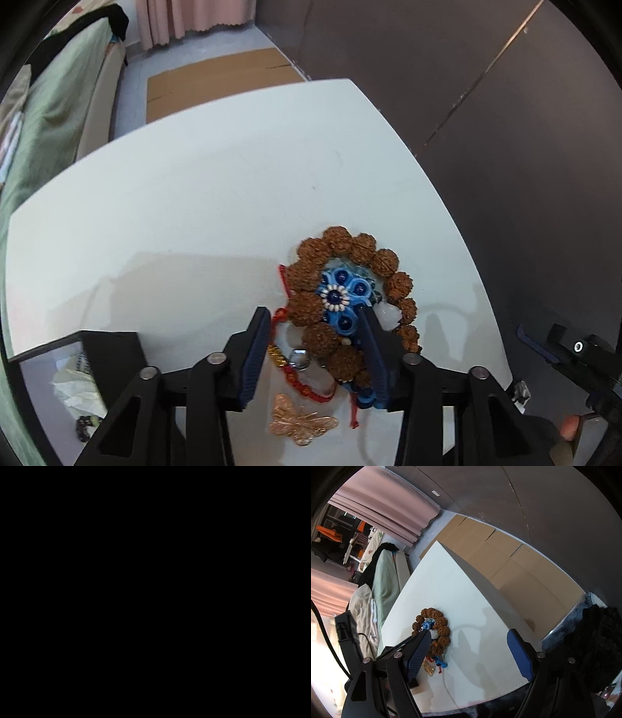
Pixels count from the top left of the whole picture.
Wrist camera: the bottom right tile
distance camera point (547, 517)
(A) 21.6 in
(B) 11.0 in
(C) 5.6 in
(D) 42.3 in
B
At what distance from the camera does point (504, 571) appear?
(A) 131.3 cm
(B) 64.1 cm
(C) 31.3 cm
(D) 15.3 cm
B
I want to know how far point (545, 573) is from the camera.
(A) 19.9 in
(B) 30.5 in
A
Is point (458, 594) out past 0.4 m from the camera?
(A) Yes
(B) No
B
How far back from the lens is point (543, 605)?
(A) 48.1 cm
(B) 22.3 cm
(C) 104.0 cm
A
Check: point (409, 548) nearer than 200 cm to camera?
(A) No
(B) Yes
B
